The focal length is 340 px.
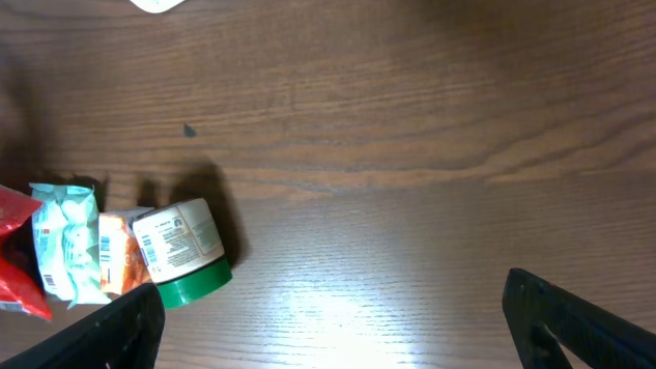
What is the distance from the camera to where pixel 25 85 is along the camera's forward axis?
36.5 centimetres

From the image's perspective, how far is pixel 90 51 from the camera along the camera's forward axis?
1.151ft

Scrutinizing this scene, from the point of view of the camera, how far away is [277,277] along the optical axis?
33.6 cm

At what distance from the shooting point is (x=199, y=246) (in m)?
0.29

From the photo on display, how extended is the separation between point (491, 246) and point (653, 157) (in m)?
0.15

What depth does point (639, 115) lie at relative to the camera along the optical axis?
27.9cm

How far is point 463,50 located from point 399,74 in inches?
2.31

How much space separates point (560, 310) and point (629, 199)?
294 mm

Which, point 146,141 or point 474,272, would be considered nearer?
point 474,272

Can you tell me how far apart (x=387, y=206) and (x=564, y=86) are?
0.18 meters

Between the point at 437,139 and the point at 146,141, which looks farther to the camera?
the point at 146,141

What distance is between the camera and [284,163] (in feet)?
1.07

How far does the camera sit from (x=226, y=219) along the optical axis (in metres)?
0.34

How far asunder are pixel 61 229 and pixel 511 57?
465 mm

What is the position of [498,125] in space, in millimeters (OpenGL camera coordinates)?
(150, 52, -296)

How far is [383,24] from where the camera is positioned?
12.00 inches

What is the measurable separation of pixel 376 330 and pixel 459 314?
0.257ft

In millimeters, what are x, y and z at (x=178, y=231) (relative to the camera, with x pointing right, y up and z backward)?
(-125, -40, -280)

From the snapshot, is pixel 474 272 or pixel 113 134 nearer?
pixel 474 272

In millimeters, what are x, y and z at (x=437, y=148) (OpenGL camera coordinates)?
(99, 32, -305)

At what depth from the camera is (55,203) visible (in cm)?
34.1
